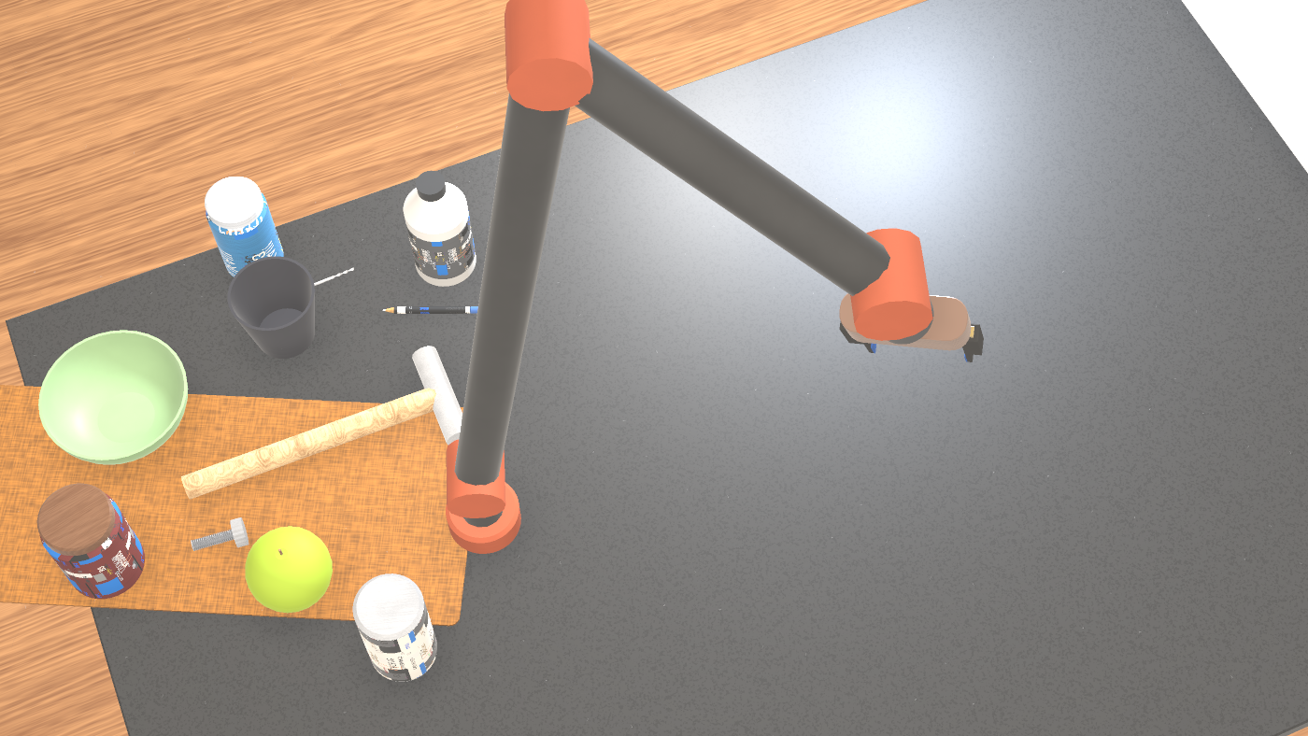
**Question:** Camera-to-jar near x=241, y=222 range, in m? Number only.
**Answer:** 1.91

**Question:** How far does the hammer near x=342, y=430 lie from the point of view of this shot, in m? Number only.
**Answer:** 1.89

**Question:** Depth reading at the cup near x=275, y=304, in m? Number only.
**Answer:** 1.98

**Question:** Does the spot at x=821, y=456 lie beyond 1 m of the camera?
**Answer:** yes

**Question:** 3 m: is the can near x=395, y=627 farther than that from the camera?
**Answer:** no

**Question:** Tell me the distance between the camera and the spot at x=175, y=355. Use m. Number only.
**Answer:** 1.90

